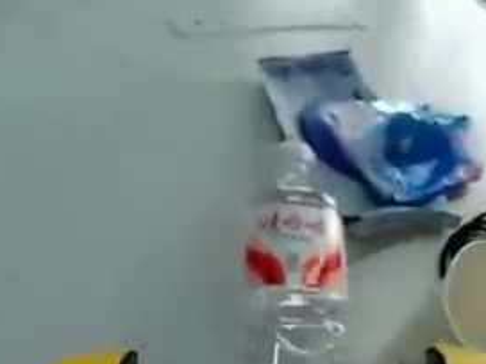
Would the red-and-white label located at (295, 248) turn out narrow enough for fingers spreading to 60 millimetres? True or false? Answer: True
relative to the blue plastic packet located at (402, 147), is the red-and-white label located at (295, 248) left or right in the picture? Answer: Left
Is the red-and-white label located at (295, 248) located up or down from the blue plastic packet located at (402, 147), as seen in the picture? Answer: Down
